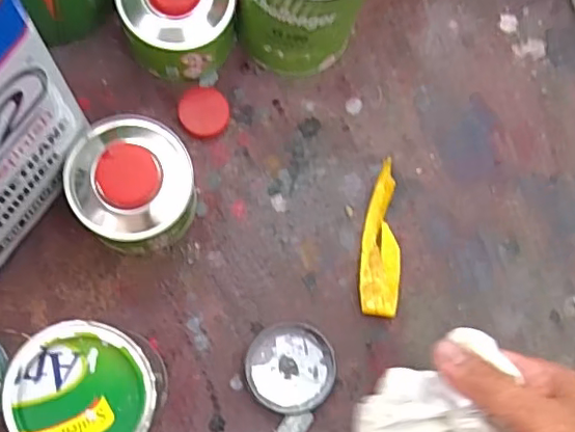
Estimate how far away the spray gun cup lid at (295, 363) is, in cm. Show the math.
Edge pixels: (243, 368), (336, 368)
Actual span ≈ 8.0 cm
Span in the image = 336 − 243 = 93 px
Focal length ≈ 620 px
Distance = focal length × actual span ÷ span in the image = 620 × 8.0 ÷ 93 = 53.3 cm
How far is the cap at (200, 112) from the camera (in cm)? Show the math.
Edge pixels: (177, 112), (230, 112)
Actual span ≈ 4.8 cm
Span in the image = 230 − 177 = 53 px
Distance = focal length × actual span ÷ span in the image = 620 × 4.8 ÷ 53 = 56.2 cm
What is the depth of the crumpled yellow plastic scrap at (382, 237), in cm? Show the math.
Edge pixels: (388, 157), (387, 318)
Actual span ≈ 14.5 cm
Span in the image = √((388 − 387)² + (318 − 157)²) = 161 px
Distance = focal length × actual span ÷ span in the image = 620 × 14.5 ÷ 161 = 55.8 cm
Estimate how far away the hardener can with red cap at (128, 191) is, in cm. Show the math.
Edge pixels: (128, 114), (128, 252)
Actual span ≈ 11.3 cm
Span in the image = 252 − 114 = 138 px
Distance = focal length × actual span ÷ span in the image = 620 × 11.3 ÷ 138 = 50.8 cm
